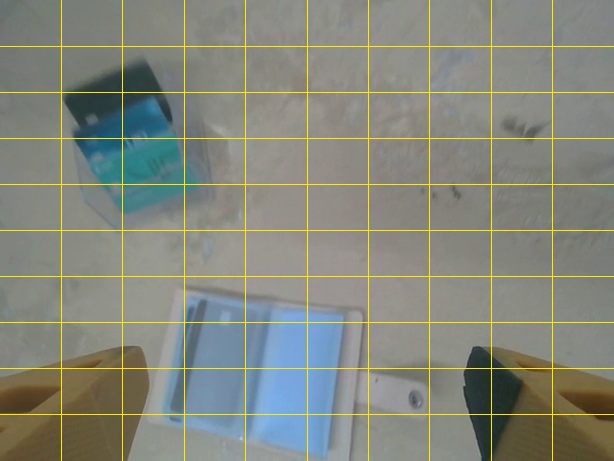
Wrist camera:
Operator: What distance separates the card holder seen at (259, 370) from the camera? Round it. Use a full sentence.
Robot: By my estimate, the card holder seen at (259, 370) is 29 cm from the camera.
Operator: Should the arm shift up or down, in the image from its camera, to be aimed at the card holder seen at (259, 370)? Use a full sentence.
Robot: Judging by the wrist camera, the tool tip reaches alignment with the card holder seen at (259, 370) by moving down.
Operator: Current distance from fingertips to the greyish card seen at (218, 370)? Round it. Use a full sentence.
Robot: Right now, the greyish card seen at (218, 370) is 22 cm from the gripper tips.
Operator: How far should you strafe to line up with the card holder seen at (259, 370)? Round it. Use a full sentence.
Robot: To be in line with the card holder seen at (259, 370), the fingertips should slide 4 cm left.
